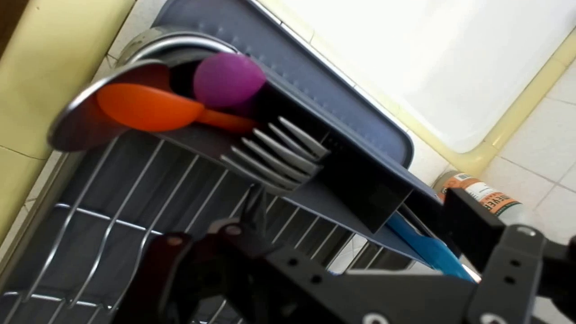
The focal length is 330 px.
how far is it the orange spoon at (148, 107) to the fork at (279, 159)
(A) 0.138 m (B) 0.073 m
(B)
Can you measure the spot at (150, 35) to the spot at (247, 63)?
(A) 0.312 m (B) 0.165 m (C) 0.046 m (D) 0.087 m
(D)
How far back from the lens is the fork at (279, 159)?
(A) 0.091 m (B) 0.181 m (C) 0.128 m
(B)
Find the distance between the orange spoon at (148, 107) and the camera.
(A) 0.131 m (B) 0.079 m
(A)
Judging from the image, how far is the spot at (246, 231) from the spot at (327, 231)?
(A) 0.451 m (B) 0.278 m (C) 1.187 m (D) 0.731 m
(B)
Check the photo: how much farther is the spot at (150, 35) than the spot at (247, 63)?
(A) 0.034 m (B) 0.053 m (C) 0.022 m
(B)
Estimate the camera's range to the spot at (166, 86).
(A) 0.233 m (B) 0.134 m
(B)
